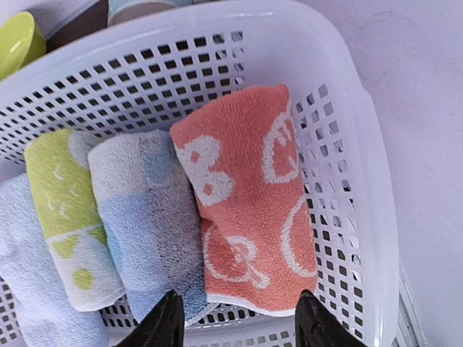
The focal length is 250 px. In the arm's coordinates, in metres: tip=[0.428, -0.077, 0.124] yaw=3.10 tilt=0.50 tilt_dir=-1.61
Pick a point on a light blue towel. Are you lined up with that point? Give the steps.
Light blue towel: at (51, 323)
Spot straight below the gripper: (239, 270)
Gap right in the picture ≈ -0.162 m
Gap up in the picture ≈ -0.070 m
Picture right, in the arm's axes = (cos(yaw), sin(yaw)) = (cos(3.10), sin(3.10)) = (-0.999, 0.042)
Picture up, in the arm's axes = (-sin(yaw), cos(yaw)) = (-0.042, -0.999)
Move = gap right · picture right + gap up · picture up = -0.162 · (-0.999, 0.042) + (-0.070) · (-0.042, -0.999) = (0.165, 0.063) m
Goal = tip + move = (0.428, -0.077) + (0.165, 0.063) = (0.593, -0.014) m
Distance to move = √(0.165² + 0.063²) = 0.177 m
Lined up (within 0.02 m)? 0.177 ≥ 0.02, so no
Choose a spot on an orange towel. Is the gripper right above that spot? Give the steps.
Orange towel: at (235, 144)
Spot straight below the gripper: (239, 270)
Gap right in the picture ≈ -0.001 m
Gap up in the picture ≈ 0.070 m
Picture right, in the arm's axes = (cos(yaw), sin(yaw)) = (cos(3.10), sin(3.10)) = (-0.999, 0.042)
Picture up, in the arm's axes = (-sin(yaw), cos(yaw)) = (-0.042, -0.999)
Move = gap right · picture right + gap up · picture up = -0.001 · (-0.999, 0.042) + 0.070 · (-0.042, -0.999) = (-0.002, -0.070) m
Goal = tip + move = (0.428, -0.077) + (-0.002, -0.070) = (0.426, -0.147) m
Distance to move = √((-0.002)² + (-0.070)²) = 0.070 m
Lined up (within 0.02 m)? 0.070 ≥ 0.02, so no
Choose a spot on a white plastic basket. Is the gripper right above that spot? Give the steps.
White plastic basket: at (139, 75)
Spot straight below the gripper: (239, 270)
Gap right in the picture ≈ -0.060 m
Gap up in the picture ≈ 0.119 m
Picture right, in the arm's axes = (cos(yaw), sin(yaw)) = (cos(3.10), sin(3.10)) = (-0.999, 0.042)
Picture up, in the arm's axes = (-sin(yaw), cos(yaw)) = (-0.042, -0.999)
Move = gap right · picture right + gap up · picture up = -0.060 · (-0.999, 0.042) + 0.119 · (-0.042, -0.999) = (0.055, -0.121) m
Goal = tip + move = (0.428, -0.077) + (0.055, -0.121) = (0.483, -0.198) m
Distance to move = √(0.055² + (-0.121)²) = 0.133 m
Lined up (within 0.02 m)? 0.133 ≥ 0.02, so no
